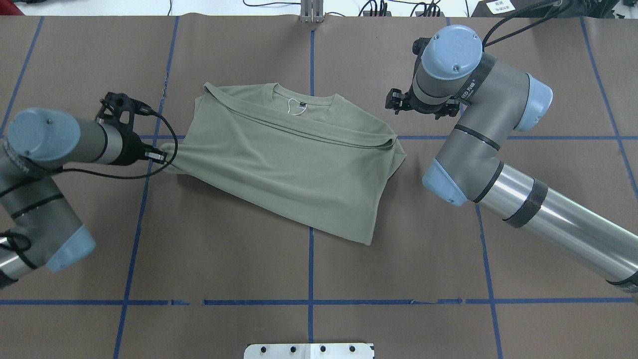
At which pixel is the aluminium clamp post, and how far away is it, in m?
(311, 10), 0.990 m
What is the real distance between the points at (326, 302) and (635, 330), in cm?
66.3
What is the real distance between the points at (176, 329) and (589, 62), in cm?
127.5
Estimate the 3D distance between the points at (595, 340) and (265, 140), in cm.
85.3
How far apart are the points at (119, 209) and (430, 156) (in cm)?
77.0
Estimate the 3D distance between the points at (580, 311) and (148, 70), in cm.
121.9
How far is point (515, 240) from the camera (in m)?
0.813
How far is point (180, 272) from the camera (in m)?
0.774
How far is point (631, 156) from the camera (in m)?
0.892
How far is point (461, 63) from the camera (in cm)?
49.0
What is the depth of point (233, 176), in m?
0.827
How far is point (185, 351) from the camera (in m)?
0.718
